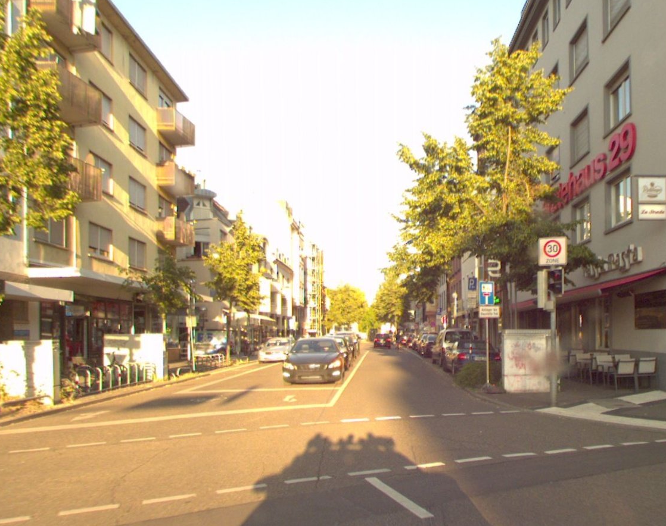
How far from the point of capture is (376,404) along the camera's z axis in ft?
39.1

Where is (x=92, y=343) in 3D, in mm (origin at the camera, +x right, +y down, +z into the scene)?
(-10266, 3561, 26397)

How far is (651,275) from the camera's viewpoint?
1427 cm

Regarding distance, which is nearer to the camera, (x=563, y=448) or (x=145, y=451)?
(x=563, y=448)

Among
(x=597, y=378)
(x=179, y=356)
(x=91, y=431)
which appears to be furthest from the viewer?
(x=179, y=356)

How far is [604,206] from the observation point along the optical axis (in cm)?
1805

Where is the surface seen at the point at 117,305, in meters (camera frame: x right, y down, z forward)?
(-10.08, 2.15, 28.94)

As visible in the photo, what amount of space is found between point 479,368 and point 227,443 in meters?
9.94

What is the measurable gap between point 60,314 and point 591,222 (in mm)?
20310

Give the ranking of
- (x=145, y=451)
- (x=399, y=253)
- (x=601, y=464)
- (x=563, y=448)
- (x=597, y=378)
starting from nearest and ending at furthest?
(x=601, y=464) < (x=563, y=448) < (x=145, y=451) < (x=597, y=378) < (x=399, y=253)

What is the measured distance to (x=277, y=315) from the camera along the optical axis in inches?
2797

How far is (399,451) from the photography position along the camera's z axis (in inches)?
276

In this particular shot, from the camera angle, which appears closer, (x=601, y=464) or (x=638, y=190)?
(x=601, y=464)

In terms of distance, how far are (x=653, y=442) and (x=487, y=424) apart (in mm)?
2671

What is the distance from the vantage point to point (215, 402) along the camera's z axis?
13380mm

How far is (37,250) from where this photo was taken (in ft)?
75.0

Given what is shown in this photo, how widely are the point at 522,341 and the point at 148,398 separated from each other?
980cm

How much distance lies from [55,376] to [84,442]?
625 cm

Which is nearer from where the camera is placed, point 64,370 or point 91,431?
point 91,431

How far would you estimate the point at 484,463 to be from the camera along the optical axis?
6.32 metres

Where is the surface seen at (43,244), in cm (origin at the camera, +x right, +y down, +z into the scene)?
(-1057, -53, 2322)

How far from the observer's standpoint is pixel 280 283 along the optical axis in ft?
223

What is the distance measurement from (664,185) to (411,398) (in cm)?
808
